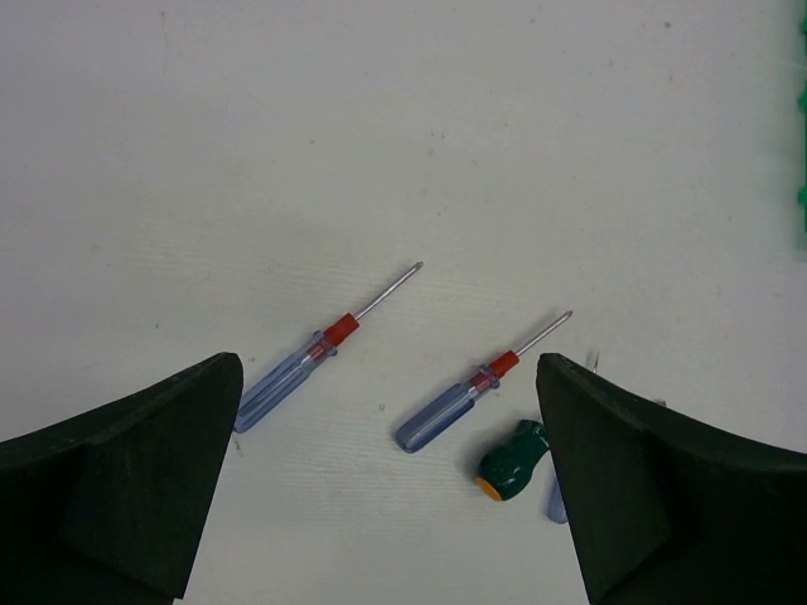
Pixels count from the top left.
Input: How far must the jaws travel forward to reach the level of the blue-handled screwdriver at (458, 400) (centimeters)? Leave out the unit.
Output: 8.2
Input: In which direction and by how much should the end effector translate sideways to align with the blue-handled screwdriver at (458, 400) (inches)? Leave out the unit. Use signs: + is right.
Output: 1.6
